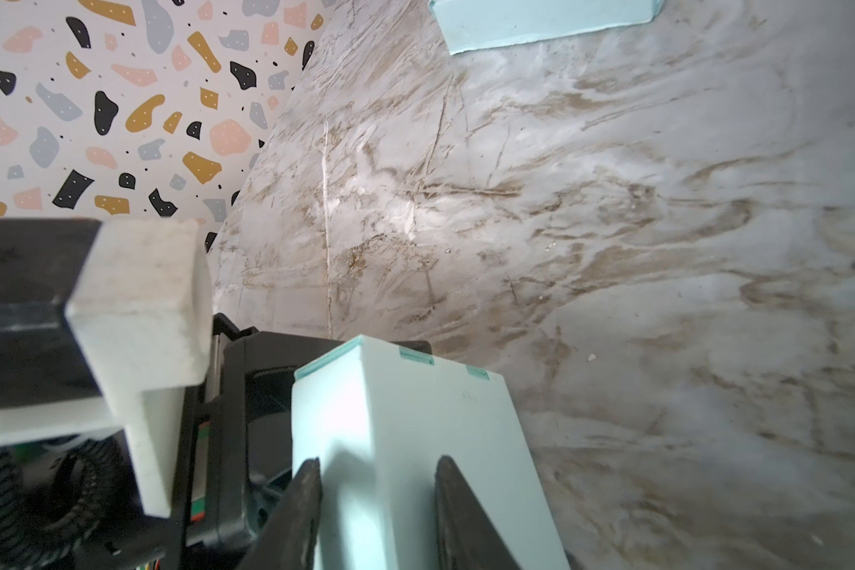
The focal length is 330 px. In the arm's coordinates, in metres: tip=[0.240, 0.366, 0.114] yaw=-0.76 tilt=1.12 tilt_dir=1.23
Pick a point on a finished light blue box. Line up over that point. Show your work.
Finished light blue box: pixel (479, 21)
Going straight down, the gripper lands at: (374, 475)
Offset right in the image ≈ 0.047 m
Offset up in the image ≈ 0.280 m
Image right, in the arm's axes = (cos(yaw), sin(yaw)) = (cos(-0.76), sin(-0.76)) = (0.725, -0.689)
Image up, in the arm's axes = (-sin(yaw), cos(yaw)) = (0.689, 0.725)
Move = offset right × image right + offset up × image up = 0.047 × (0.725, -0.689) + 0.280 × (0.689, 0.725) = (0.227, 0.171) m
New position = tip + move = (0.240, 0.366) + (0.227, 0.171) = (0.467, 0.537) m
Distance to move = √(0.227² + 0.171²) = 0.284 m
Lined up to begin with (within 0.02 m)? 0.284 ≥ 0.02, so no
